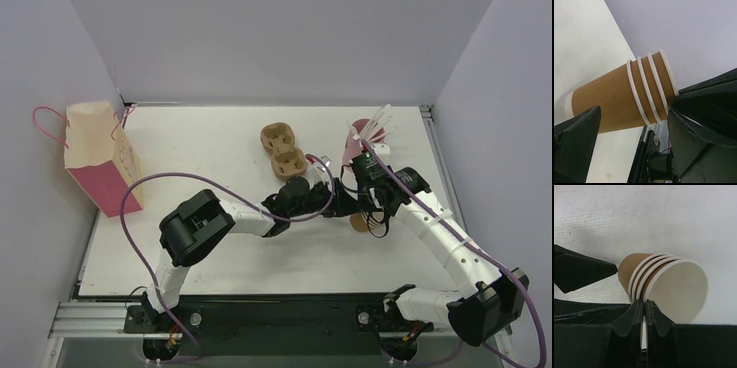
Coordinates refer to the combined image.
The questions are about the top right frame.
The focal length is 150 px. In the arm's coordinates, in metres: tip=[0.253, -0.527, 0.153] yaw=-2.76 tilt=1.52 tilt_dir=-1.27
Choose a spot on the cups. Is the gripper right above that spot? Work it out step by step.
Cups: pixel (616, 97)
Spot straight below the gripper: (633, 110)
Offset right in the picture ≈ -0.011 m
Offset up in the picture ≈ 0.014 m
Picture right, in the arm's axes = (cos(yaw), sin(yaw)) = (cos(-2.76), sin(-2.76)) = (-0.928, -0.372)
Picture up, in the arm's axes = (-sin(yaw), cos(yaw)) = (0.372, -0.928)
Move = offset right × picture right + offset up × picture up = -0.011 × (-0.928, -0.372) + 0.014 × (0.372, -0.928) = (0.015, -0.009) m
Target = tip + move = (0.253, -0.527) + (0.015, -0.009) = (0.268, -0.536) m
Distance to move = √(0.015² + (-0.009)²) = 0.017 m
Lined up (within 0.02 m)? 0.017 < 0.02, so yes
